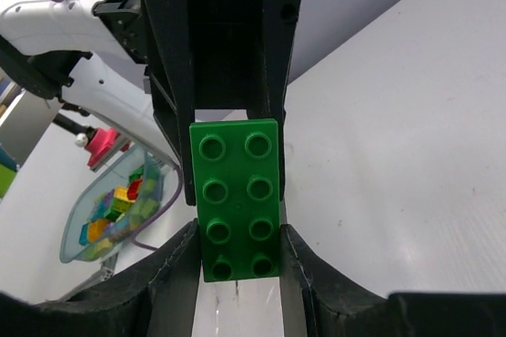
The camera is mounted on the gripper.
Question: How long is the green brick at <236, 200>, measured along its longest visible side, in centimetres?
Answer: 6.1 centimetres

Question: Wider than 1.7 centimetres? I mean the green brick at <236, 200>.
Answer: Yep

